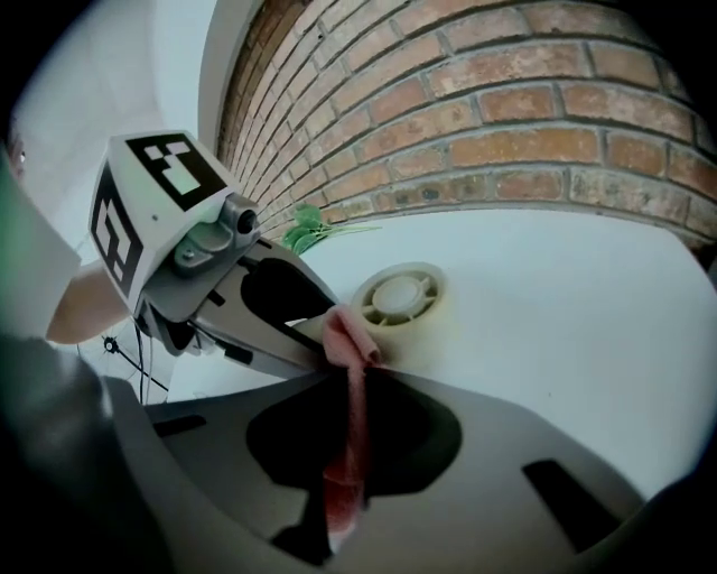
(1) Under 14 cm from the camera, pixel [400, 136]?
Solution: No.
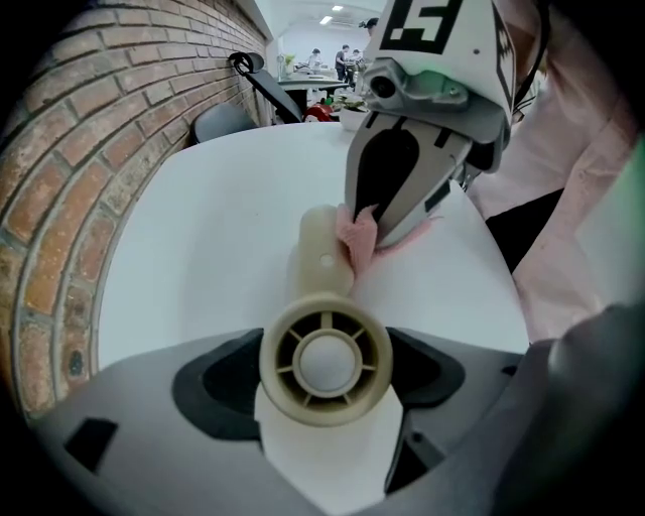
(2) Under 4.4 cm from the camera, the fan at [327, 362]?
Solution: No.
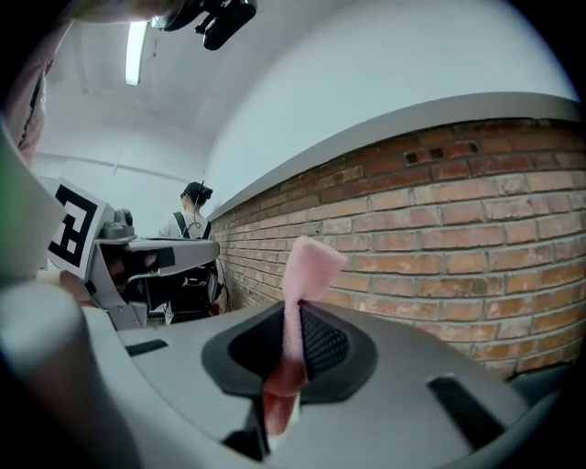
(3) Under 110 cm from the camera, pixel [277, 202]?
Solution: Yes.
